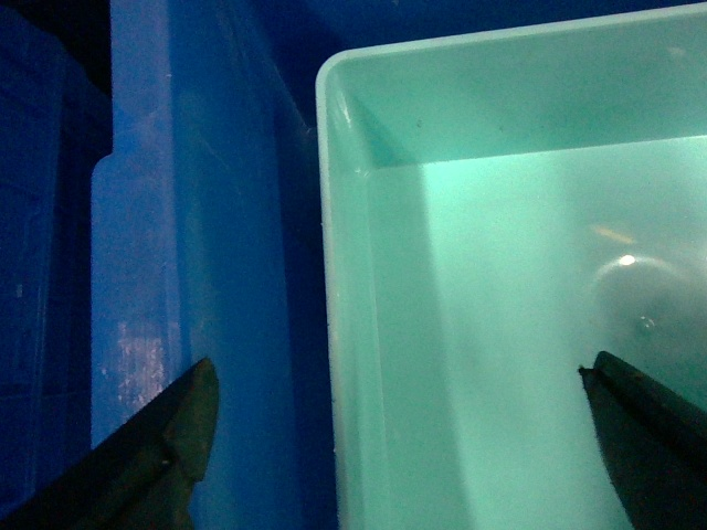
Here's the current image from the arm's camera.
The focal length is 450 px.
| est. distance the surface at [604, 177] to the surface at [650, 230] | 3.7 centimetres |
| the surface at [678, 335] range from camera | 23.3 centimetres |
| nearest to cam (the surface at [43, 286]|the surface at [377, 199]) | the surface at [377, 199] |
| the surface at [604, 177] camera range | 24.8 centimetres |
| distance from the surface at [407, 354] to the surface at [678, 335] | 14.1 centimetres |
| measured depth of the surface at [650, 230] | 24.2 centimetres |
